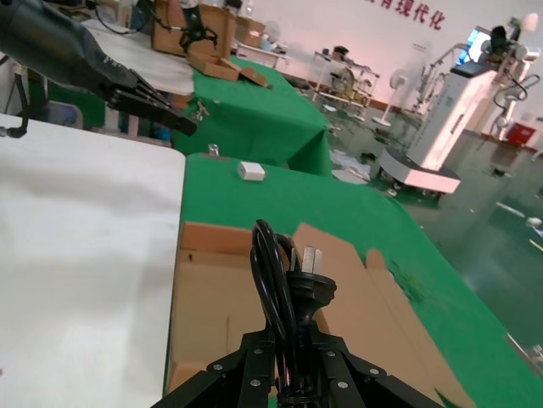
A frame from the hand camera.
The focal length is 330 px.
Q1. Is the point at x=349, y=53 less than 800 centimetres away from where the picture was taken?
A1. Yes

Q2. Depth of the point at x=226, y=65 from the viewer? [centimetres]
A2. Roughly 162.9 centimetres from the viewpoint.

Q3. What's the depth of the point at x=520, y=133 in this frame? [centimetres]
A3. 629.3 centimetres or so.

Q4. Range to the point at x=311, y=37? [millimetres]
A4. 5338 millimetres, roughly.

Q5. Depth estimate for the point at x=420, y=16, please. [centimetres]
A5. Maybe 553.8 centimetres.

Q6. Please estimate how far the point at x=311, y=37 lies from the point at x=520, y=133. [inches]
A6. About 174.3 inches apart.

